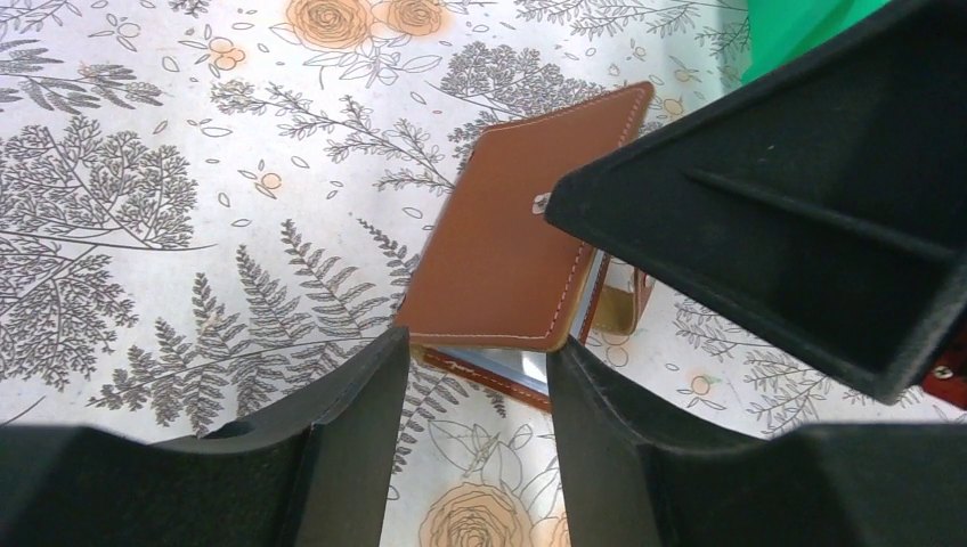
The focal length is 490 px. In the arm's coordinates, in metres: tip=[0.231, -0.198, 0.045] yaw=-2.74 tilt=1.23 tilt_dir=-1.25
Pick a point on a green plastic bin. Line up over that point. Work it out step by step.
Green plastic bin: at (790, 23)
Spot straight below the gripper: (478, 340)
Gap right in the image: about 0.162 m
Gap up in the image: about 0.171 m
Image right, in the arm's axes = (cos(yaw), sin(yaw)) = (cos(-2.74), sin(-2.74)) = (-0.920, -0.391)
Image up, in the arm's axes = (-sin(yaw), cos(yaw)) = (0.391, -0.920)
Move = gap right * image right + gap up * image up = 0.162 * (-0.920, -0.391) + 0.171 * (0.391, -0.920) = (-0.082, -0.221) m
Goal = tip + move = (0.231, -0.198) + (-0.082, -0.221) = (0.149, -0.419) m
Length of the move = sqrt((-0.082)^2 + (-0.221)^2) = 0.236 m
Lined up before moving (within 0.02 m)? 0.236 >= 0.02, so no
